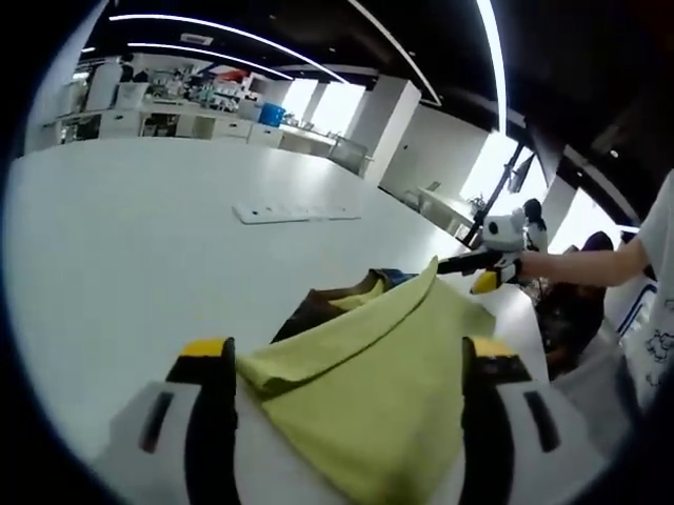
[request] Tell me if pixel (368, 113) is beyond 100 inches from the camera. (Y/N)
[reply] Y
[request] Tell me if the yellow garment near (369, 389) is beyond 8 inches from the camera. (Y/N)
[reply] N
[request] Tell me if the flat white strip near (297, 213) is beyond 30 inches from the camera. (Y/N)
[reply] N
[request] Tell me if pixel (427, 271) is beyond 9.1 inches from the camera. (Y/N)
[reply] Y
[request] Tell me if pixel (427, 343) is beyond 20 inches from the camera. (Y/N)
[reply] N
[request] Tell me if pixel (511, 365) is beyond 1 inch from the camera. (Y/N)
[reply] Y
